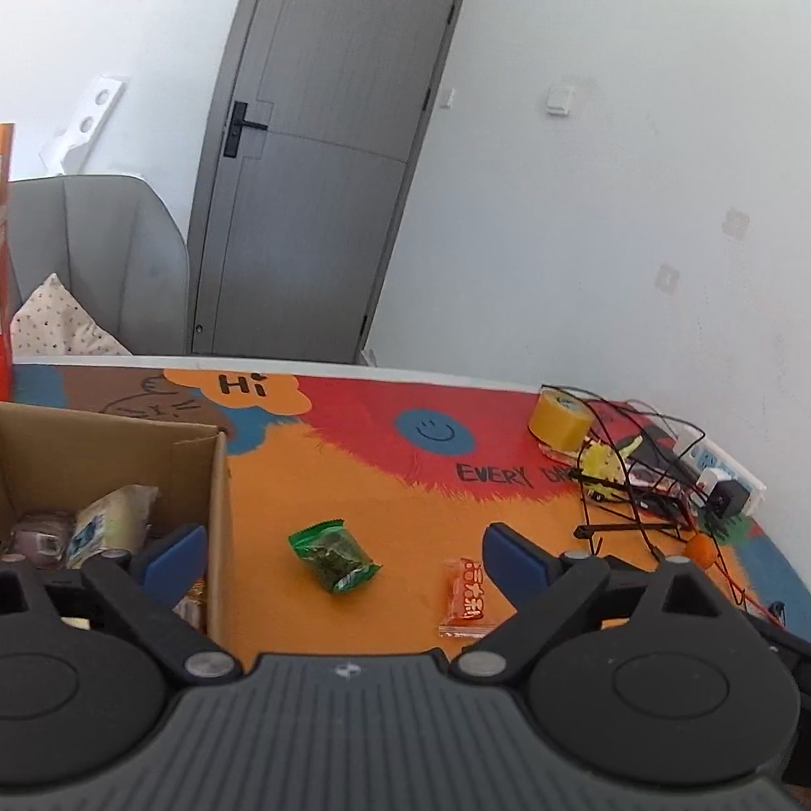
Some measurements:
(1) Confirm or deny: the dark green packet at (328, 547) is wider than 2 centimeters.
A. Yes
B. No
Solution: A
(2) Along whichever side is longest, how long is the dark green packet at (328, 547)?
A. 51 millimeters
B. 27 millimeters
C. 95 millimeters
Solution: A
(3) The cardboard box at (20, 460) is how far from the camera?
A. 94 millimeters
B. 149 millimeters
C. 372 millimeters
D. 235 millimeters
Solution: D
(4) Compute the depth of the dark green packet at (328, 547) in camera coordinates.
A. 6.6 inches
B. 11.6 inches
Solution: B
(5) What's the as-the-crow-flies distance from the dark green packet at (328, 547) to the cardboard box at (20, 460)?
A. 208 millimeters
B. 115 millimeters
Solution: A
